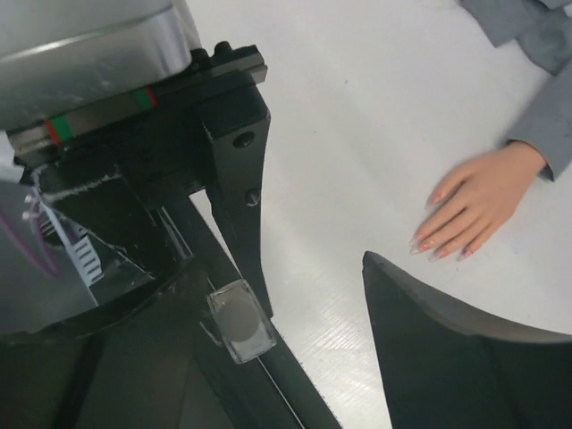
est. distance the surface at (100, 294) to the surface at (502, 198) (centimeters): 50.5
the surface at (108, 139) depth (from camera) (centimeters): 10.2
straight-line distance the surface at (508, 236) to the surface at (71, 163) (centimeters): 48.7
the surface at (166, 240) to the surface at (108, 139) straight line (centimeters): 4.7
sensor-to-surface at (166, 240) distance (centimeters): 13.6
